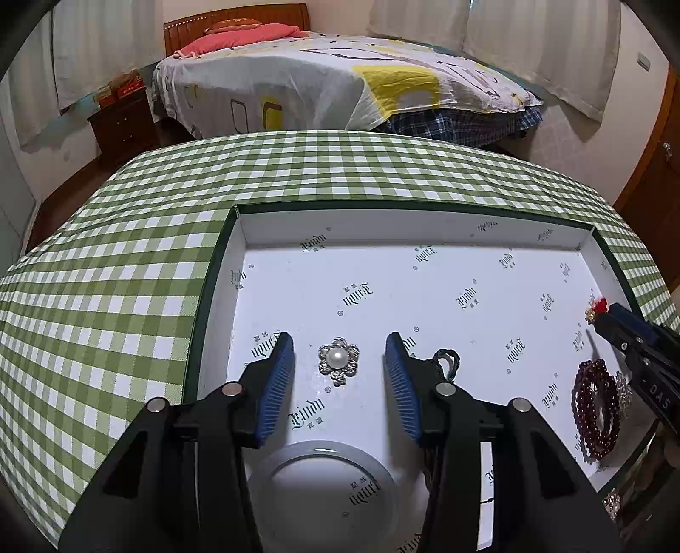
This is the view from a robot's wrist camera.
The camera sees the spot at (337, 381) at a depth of 0.125m.
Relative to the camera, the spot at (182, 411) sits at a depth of 0.068m.
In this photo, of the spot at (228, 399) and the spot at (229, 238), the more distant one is the spot at (229, 238).
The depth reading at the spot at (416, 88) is 0.376m.
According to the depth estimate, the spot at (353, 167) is 0.273m from the camera.
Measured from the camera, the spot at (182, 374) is 0.121m away.
